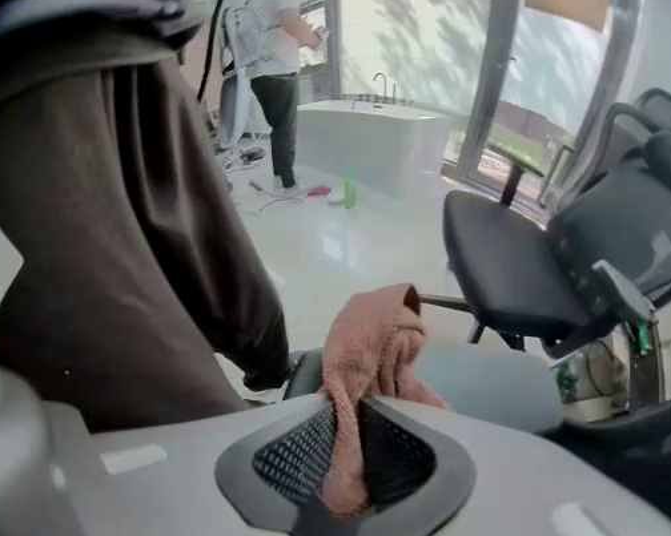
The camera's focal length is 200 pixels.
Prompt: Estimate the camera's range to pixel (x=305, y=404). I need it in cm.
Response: 8 centimetres.

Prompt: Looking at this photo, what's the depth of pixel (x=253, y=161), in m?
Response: 2.37 metres.

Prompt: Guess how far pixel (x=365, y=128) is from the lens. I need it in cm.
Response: 129 centimetres.

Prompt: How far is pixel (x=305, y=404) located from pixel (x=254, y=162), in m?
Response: 2.80 metres.

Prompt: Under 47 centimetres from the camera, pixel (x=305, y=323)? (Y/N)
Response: N.

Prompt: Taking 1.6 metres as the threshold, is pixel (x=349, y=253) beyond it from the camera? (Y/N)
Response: N.

